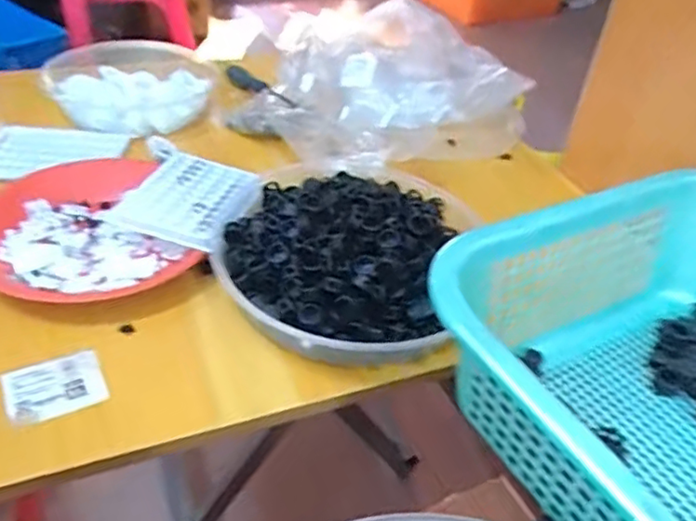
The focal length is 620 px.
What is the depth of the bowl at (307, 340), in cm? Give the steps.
Edge pixels: (209, 259), (480, 220)
True size ≈ 22.2 cm
Size in the image = √((480 − 209)² + (259 − 220)²) = 274 px
Distance = focal length × true size ÷ size in the image = 620 × 22.2 ÷ 274 = 50.2 cm
